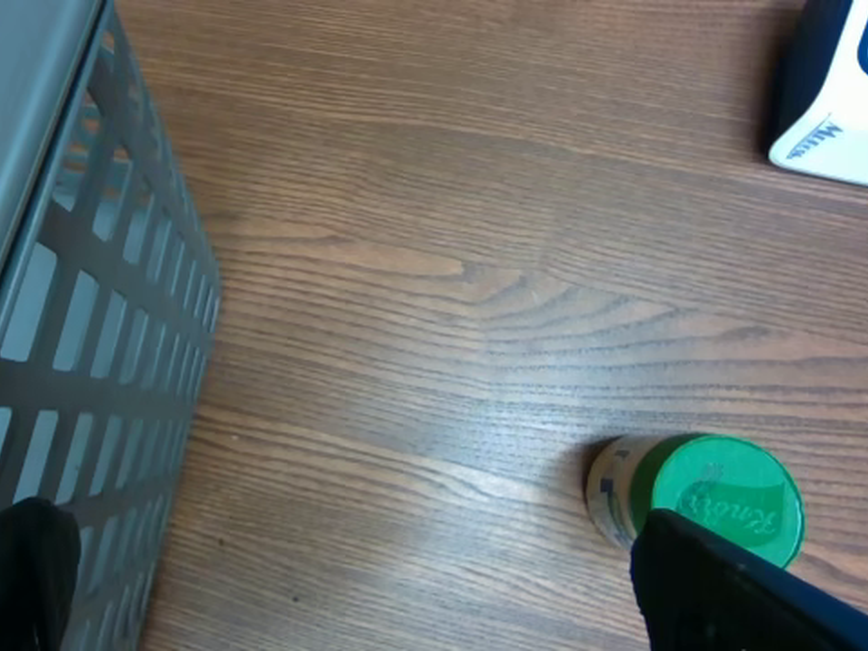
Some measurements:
Q1. If this photo were mirrored horizontally, on which side of the white barcode scanner near x=849, y=93 would the gripper appear, right or left?
A1. right

Q2. Which vertical rule-of-thirds line is the white barcode scanner near x=849, y=93 farther from: left or right?
A2. left

